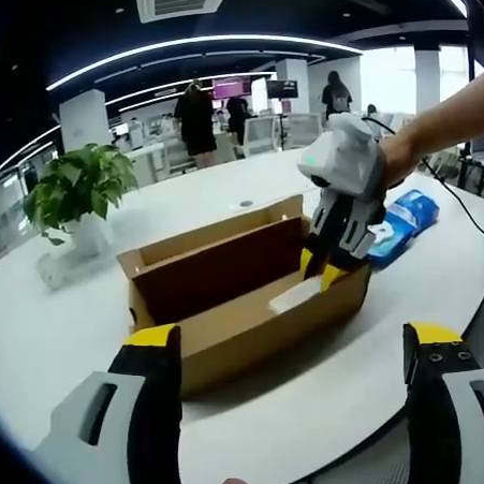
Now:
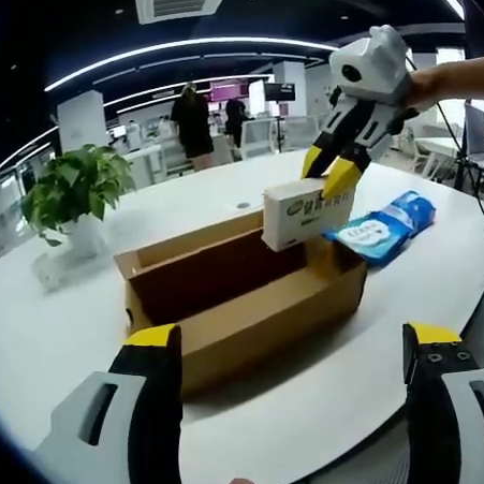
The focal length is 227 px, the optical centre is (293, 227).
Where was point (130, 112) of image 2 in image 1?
[132, 110]
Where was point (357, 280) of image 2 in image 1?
[361, 280]
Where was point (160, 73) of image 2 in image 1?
[162, 71]
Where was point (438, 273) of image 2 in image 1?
[441, 272]
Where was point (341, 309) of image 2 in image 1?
[346, 308]
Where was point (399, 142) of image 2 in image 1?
hidden
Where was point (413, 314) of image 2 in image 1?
[414, 314]
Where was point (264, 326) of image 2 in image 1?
[268, 326]
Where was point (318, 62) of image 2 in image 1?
[320, 59]
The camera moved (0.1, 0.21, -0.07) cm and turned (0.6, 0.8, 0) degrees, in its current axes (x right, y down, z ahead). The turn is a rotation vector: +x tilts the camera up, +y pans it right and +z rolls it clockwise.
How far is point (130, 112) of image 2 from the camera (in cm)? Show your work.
Match in image 1: (132, 110)
Lens distortion: too large to triangulate
Estimated depth ≈ 451.6 cm
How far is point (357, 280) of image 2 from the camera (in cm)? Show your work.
Match in image 1: (361, 280)
Lens distortion: small
With the camera's turn undone = (361, 280) rotated by (-0.6, -0.8, 0) degrees = (358, 282)
Shift in y = 282 - 280 = 2 px, too small to triangulate
Estimated depth ≈ 26.8 cm
